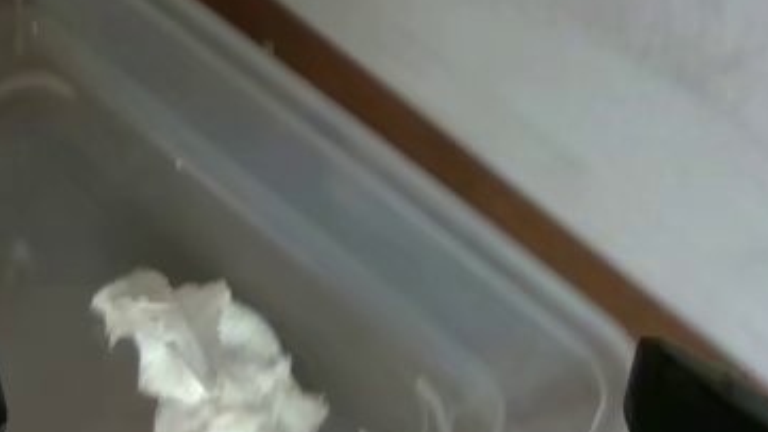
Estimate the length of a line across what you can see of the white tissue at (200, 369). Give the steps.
Physical span ~ 5.1 cm
Edges: (159, 400), (264, 324)
Span in pixels = sqrt((264 - 159)**2 + (400 - 324)**2) = 130 px
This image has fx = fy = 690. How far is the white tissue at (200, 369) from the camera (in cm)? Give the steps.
Depth = focal length * physical span / span in pixels = 690 * 5.1 / 130 = 27.1 cm
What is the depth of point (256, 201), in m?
0.334
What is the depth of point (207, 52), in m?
0.282
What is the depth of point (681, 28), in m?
0.262
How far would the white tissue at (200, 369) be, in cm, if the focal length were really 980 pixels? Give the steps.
Depth = focal length * physical span / span in pixels = 980 * 5.1 / 130 = 38.4 cm
